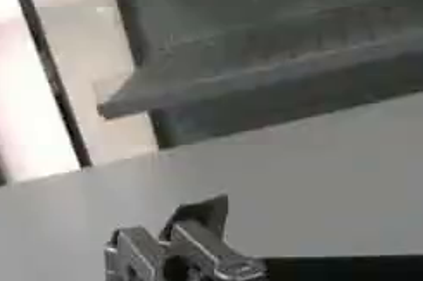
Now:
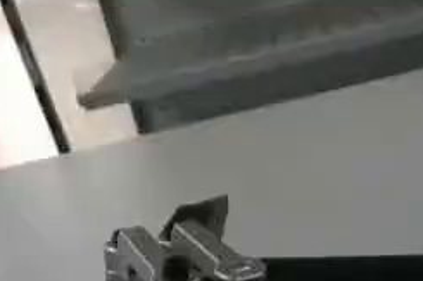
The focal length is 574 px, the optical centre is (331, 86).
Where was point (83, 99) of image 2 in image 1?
[103, 108]
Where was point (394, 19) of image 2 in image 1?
[415, 31]
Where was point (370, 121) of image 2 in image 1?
[395, 137]
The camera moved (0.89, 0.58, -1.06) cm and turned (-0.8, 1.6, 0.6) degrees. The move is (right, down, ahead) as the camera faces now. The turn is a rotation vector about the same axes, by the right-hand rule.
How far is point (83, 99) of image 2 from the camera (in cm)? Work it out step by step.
In image 1: (103, 108)
Lens distortion: small
Without the rotation = (103, 108) rotated by (0.8, -1.6, -0.6) degrees = (85, 103)
Shift in y = 103 - 99 = 4 px, too small to triangulate
Depth ≈ 119.2 cm
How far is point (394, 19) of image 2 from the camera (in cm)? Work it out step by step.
In image 1: (415, 31)
Lens distortion: small
Without the rotation = (415, 31) rotated by (0.8, -1.6, -0.6) degrees = (398, 22)
Shift in x = 398 - 394 = 4 px, too small to triangulate
Depth ≈ 121.5 cm
